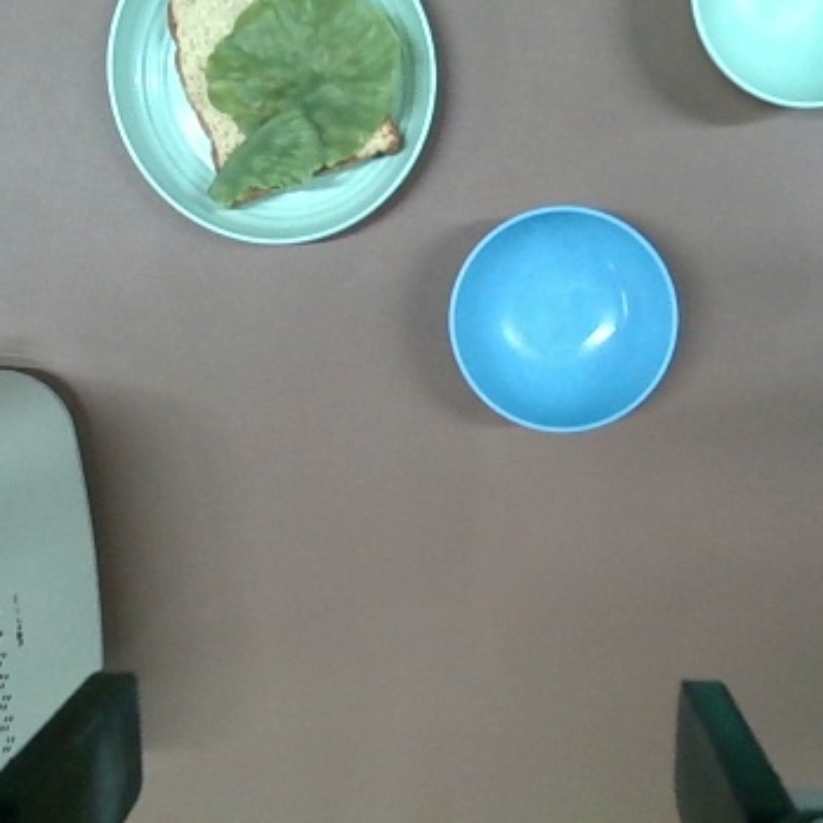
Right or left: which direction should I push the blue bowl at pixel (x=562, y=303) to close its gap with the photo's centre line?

left

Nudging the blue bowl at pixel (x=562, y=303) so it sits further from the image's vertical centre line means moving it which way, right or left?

right

